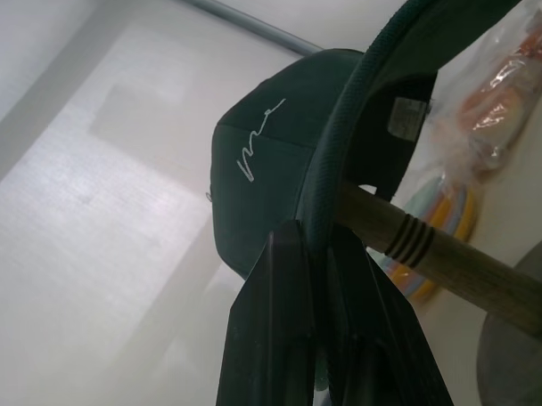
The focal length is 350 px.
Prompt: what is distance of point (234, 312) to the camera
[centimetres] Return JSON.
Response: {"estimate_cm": 7}

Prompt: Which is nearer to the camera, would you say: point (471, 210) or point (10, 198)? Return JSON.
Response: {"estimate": "point (471, 210)"}

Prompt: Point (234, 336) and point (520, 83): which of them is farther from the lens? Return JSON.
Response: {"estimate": "point (520, 83)"}

